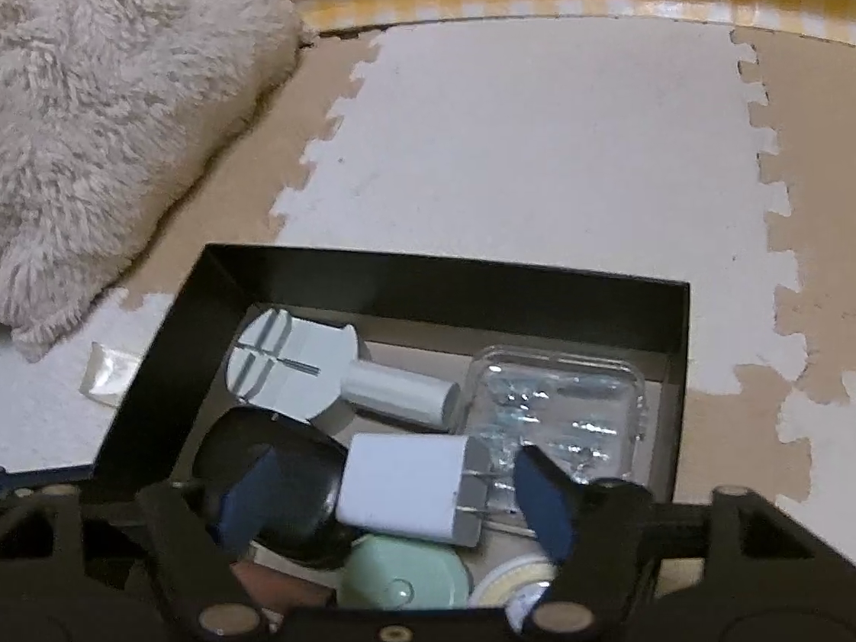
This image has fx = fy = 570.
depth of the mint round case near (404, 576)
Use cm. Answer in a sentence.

The mint round case near (404, 576) appears at a camera distance of 18.9 centimeters.

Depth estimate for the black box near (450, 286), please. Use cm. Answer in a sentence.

Relative to the camera, the black box near (450, 286) sits at a depth of 20.8 centimeters.

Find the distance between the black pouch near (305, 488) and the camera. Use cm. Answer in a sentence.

The range from the camera to the black pouch near (305, 488) is 20.1 centimeters.

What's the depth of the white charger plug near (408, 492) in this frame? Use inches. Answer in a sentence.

The camera sees the white charger plug near (408, 492) at a depth of 7.1 inches.

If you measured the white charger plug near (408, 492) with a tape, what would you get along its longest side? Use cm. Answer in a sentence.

The maximum extent of the white charger plug near (408, 492) is roughly 5.1 centimeters.

